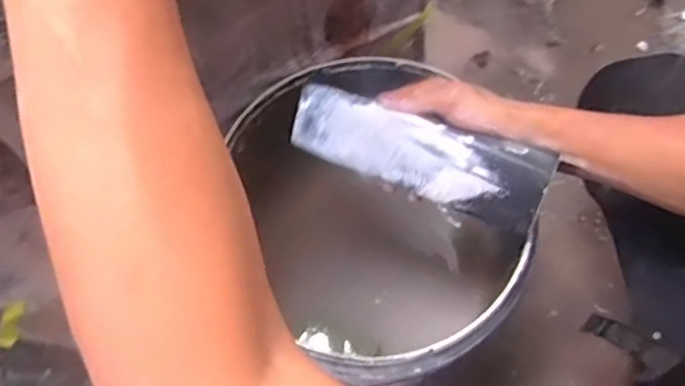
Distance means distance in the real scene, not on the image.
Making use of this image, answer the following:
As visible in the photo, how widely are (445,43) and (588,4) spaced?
10.28 inches

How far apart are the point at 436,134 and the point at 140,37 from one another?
1.115 ft

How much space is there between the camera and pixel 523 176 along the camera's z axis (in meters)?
0.506

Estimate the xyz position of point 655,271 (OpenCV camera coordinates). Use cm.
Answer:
(30.4, 7.7, 60.4)

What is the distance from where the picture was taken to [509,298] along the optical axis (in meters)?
0.536

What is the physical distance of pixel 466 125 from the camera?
52.8 cm

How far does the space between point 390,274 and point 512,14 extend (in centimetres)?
55.6

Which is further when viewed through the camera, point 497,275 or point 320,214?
point 320,214

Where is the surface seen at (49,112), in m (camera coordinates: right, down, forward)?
(-0.103, -0.028, 0.219)

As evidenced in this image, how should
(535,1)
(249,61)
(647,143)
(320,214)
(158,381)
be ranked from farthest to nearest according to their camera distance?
(535,1), (320,214), (249,61), (647,143), (158,381)

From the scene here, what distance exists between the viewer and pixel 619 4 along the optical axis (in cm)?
105.6

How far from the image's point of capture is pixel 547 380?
833 millimetres

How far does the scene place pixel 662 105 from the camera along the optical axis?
67.9 cm

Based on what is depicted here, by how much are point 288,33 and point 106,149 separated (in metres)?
0.428

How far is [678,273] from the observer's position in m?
0.592

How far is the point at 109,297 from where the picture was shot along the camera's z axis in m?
0.221

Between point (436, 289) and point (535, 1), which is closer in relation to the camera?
point (436, 289)

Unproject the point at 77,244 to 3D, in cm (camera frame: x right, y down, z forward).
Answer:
(-9.6, 1.8, 22.4)

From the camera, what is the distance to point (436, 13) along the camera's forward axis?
1.051 meters

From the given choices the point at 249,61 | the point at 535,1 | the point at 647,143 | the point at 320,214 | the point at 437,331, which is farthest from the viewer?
the point at 535,1

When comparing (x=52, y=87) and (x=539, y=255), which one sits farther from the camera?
(x=539, y=255)

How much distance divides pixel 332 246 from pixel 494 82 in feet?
1.363

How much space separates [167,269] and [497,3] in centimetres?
98.7
